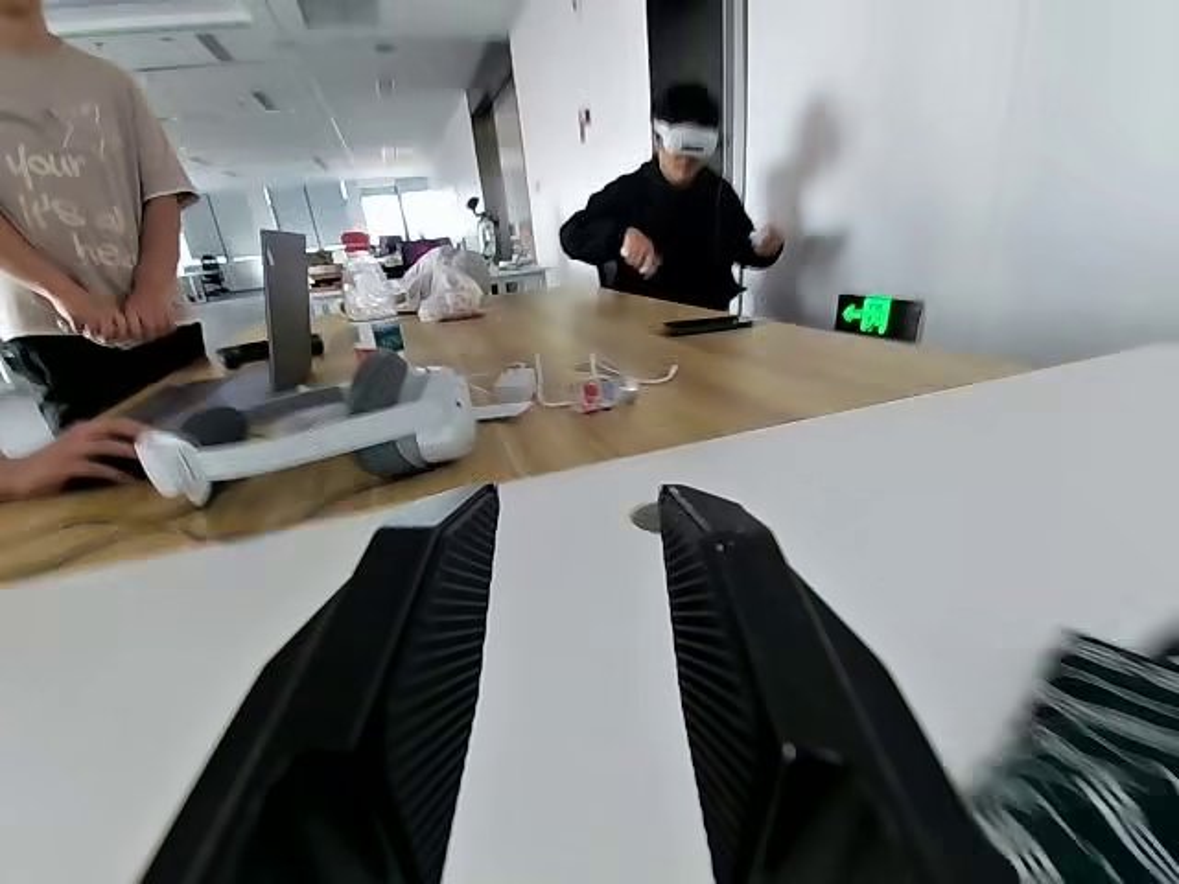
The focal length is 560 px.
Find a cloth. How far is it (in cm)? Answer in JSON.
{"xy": [87, 151], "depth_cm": 94.3}
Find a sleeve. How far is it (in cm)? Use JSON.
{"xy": [161, 174], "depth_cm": 104.4}
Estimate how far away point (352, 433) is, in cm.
45.5
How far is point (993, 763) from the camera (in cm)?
21.4
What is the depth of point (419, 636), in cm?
6.3
